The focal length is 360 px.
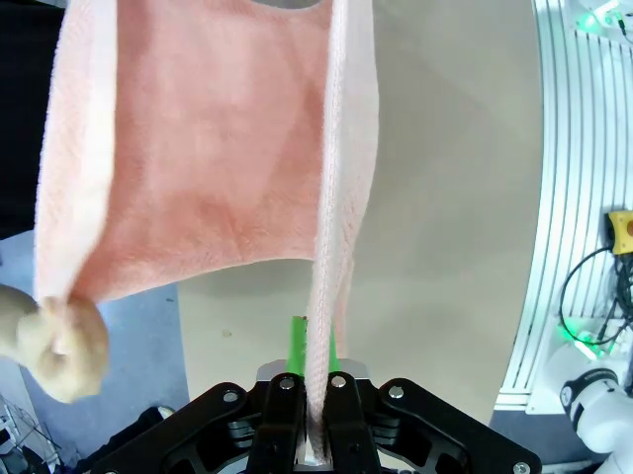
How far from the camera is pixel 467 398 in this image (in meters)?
0.545

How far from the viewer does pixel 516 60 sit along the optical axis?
1.411 ft

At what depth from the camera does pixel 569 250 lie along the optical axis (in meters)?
0.587

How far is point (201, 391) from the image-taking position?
68.0cm

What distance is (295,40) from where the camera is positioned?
45.7 cm

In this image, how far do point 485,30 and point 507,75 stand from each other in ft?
0.259

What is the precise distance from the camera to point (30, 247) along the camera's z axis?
2.013 m

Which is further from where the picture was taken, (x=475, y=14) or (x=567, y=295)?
(x=567, y=295)

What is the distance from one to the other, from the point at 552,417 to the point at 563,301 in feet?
4.631

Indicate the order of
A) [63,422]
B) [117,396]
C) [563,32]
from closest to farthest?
1. [563,32]
2. [117,396]
3. [63,422]

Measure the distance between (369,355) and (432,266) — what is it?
0.601 ft

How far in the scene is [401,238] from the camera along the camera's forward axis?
52.5 cm

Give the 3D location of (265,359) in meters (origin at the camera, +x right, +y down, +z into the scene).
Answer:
(-0.090, 0.212, 0.621)

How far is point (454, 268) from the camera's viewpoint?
51.4 cm

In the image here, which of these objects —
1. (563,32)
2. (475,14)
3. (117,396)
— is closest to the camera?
(475,14)

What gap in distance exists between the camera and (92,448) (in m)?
2.267

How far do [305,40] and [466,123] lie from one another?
10.33 inches

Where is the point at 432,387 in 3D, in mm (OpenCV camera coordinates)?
(199, 247, 556)

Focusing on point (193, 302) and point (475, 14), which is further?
point (193, 302)

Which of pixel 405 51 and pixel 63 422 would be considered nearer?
pixel 405 51

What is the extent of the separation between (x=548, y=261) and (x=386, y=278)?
1.161ft

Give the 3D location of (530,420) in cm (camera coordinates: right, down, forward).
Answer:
(113.9, 94.0, 149.7)

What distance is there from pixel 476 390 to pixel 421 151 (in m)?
0.407
